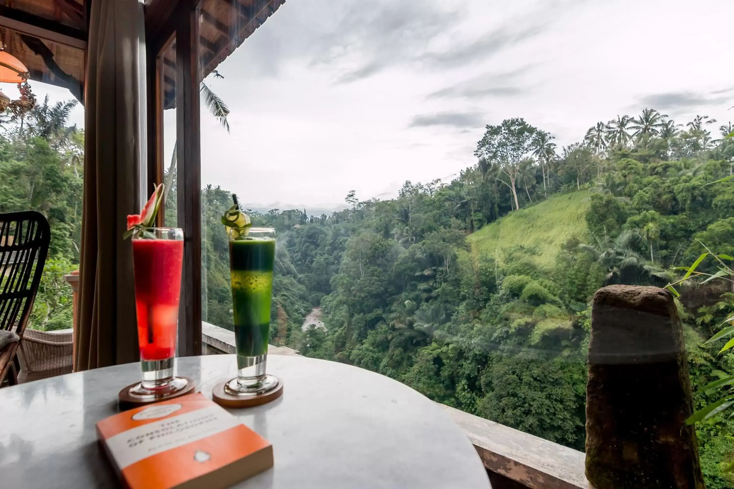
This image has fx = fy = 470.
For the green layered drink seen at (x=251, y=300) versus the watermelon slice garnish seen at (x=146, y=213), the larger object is the green layered drink.
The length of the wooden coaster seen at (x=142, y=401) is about 9.1 centimetres.
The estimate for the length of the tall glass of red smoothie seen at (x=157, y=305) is 20.2 centimetres.
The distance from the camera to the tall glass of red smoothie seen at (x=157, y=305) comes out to 56.4 centimetres.
